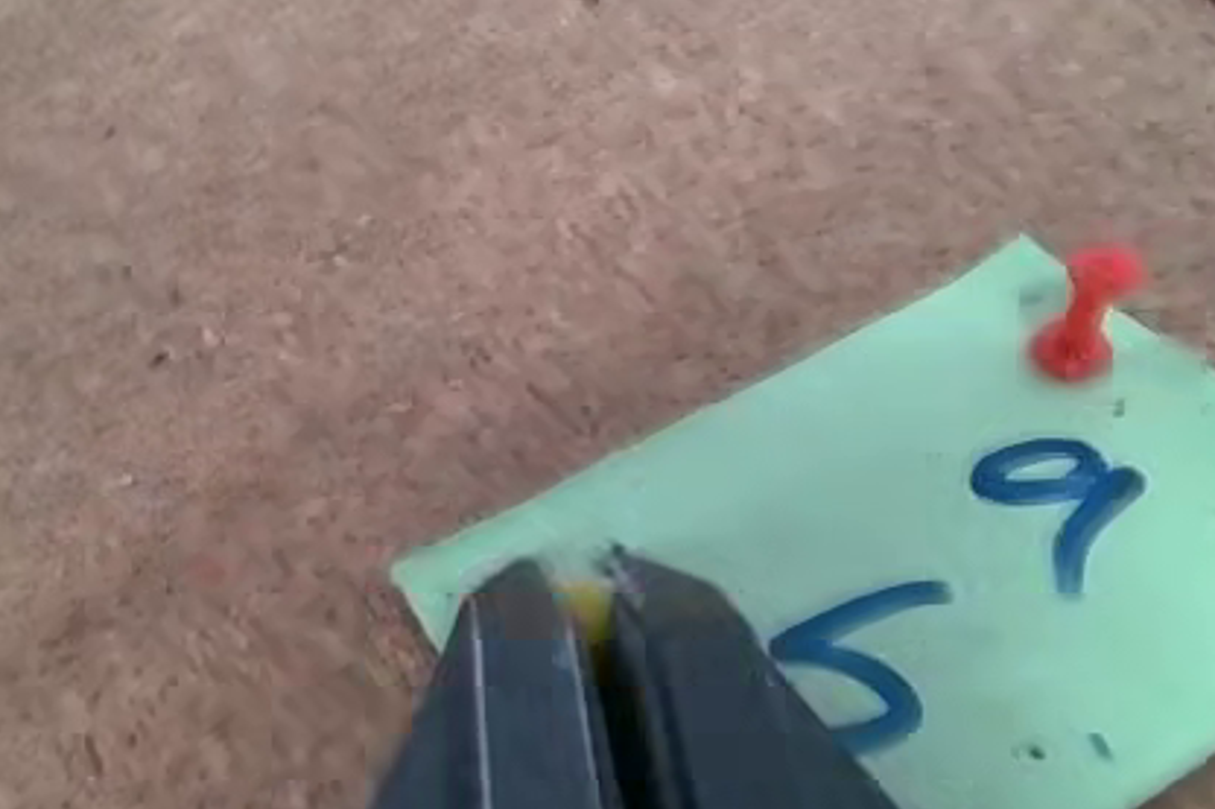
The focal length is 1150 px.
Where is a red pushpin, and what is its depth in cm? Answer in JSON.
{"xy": [1073, 349], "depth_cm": 11.4}
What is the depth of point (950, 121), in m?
0.136
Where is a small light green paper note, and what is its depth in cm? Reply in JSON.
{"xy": [819, 489], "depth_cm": 11.2}
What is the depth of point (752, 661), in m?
0.080
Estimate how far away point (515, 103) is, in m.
0.147
